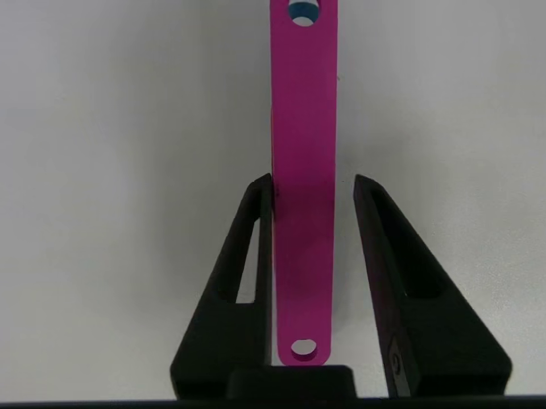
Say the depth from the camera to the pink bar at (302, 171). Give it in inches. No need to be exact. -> 4 in
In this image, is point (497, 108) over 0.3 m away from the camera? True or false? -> false
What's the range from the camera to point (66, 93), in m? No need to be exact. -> 0.15 m
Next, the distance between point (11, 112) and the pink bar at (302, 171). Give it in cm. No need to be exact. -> 12 cm
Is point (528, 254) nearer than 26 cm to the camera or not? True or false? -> true
